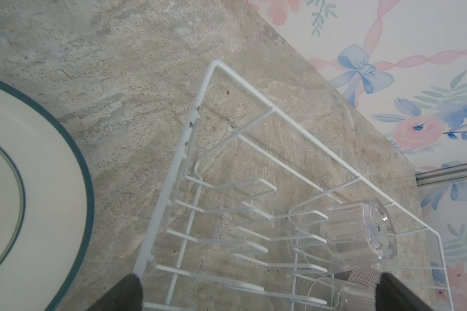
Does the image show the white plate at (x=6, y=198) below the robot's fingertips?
no
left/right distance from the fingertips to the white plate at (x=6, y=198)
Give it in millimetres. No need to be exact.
166 left
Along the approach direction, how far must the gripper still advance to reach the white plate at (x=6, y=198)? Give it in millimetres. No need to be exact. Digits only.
70
